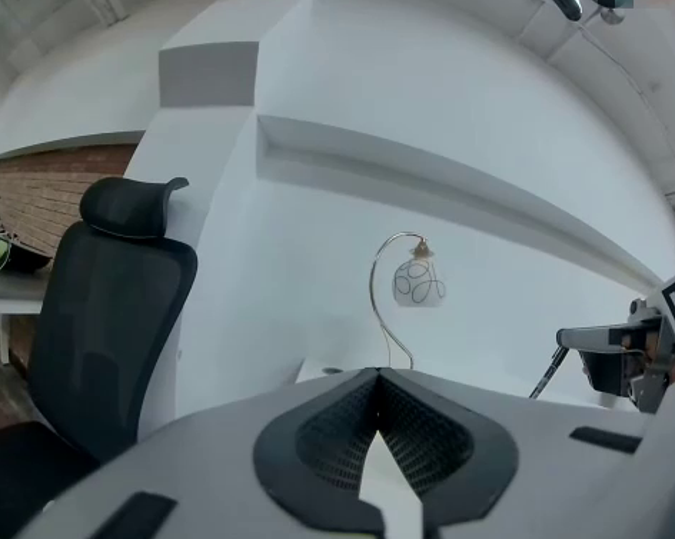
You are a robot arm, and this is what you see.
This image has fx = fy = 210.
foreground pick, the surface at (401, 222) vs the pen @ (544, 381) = The pen @ (544, 381).
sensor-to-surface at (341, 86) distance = 63.3 cm.
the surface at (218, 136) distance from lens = 56.6 cm.
